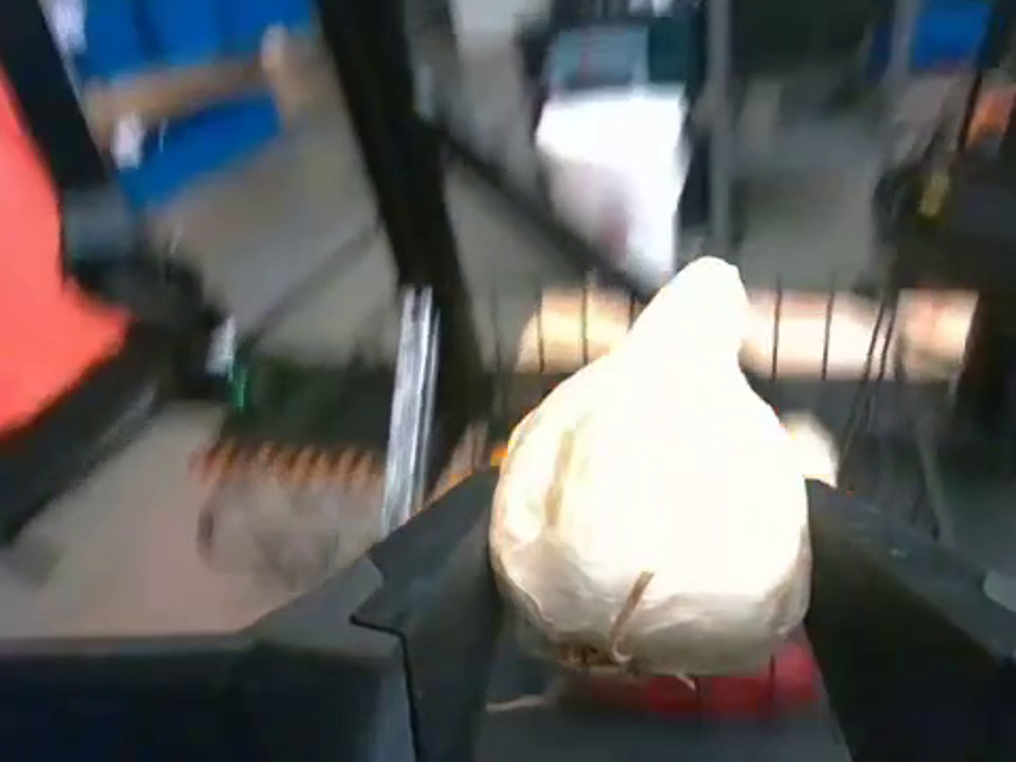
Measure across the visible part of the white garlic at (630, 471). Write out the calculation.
Actual size ~ 4.4 cm
Endpoints: (498, 481), (804, 460)
Size in pixels = sqrt((804 - 498)**2 + (481 - 460)**2) = 307 px
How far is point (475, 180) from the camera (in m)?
0.39
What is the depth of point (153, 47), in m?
2.39
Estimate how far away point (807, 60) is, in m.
2.58
